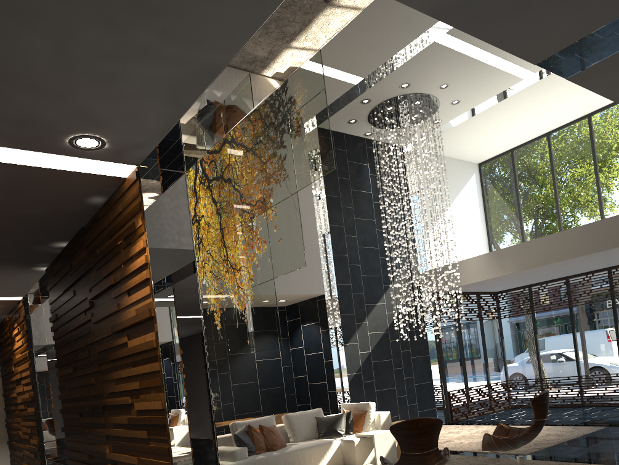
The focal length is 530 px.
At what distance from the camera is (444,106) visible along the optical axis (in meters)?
10.5

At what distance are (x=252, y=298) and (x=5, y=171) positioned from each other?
6.85 feet

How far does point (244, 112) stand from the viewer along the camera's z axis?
2977mm

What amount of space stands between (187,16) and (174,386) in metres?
1.96

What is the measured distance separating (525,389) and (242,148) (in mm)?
9810

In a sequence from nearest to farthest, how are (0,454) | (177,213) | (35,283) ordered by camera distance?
(177,213)
(35,283)
(0,454)

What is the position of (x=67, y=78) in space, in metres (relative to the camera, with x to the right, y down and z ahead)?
(-1.04, -0.64, 2.50)

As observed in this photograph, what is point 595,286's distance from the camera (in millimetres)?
10892

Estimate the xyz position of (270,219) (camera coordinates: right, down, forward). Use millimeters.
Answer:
(-322, -99, 4487)

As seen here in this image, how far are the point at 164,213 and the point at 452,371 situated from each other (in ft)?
30.3

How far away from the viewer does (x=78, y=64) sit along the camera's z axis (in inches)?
95.4

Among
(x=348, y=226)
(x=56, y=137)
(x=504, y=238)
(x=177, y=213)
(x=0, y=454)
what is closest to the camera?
(x=56, y=137)

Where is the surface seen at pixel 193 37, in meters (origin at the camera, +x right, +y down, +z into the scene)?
(-0.46, -0.75, 2.36)

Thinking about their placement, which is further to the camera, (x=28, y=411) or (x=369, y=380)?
(x=369, y=380)

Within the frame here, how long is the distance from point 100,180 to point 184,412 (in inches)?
62.2

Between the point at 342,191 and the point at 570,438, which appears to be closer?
the point at 570,438

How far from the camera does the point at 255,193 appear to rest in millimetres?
4683

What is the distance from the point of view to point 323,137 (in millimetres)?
3991

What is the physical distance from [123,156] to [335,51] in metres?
5.74

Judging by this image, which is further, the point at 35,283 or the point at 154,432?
the point at 35,283

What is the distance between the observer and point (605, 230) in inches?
344

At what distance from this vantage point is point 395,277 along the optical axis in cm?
1087

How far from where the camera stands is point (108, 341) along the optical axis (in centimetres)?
393
